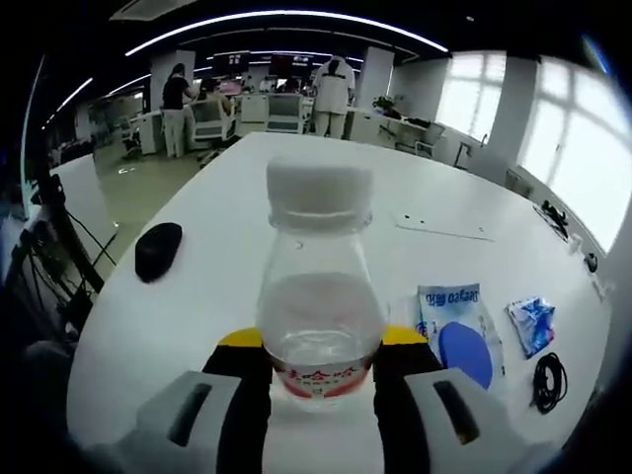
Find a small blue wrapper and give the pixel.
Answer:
(533, 323)

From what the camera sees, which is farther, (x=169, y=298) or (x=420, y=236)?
(x=420, y=236)

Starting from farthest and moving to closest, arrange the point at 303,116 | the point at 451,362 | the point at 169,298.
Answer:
the point at 303,116 → the point at 169,298 → the point at 451,362

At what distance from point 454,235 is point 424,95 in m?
5.558

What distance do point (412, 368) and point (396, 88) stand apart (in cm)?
734.0

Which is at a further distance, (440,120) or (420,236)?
(440,120)

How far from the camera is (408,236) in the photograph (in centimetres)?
34.2

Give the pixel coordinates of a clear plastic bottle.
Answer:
[318,286]

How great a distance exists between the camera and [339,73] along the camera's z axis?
190.2 cm

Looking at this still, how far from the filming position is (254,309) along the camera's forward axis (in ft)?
0.664

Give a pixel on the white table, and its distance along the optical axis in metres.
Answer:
(227,227), 0.299 metres

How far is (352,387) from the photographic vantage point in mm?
85

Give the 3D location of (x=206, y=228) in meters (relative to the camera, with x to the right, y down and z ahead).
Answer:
(-0.181, -0.010, 0.290)

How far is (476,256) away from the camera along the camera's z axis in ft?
1.071

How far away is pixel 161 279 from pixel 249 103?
5.011 meters

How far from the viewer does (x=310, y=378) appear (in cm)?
7.4

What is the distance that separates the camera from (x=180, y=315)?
17.5 cm

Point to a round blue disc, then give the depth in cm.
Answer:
(461, 331), 18.6 cm

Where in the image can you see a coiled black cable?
(548, 380)

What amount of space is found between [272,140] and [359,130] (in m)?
2.497

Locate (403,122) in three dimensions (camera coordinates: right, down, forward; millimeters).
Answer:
(1284, -1781, 2784)

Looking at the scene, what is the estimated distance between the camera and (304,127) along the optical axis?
2433mm
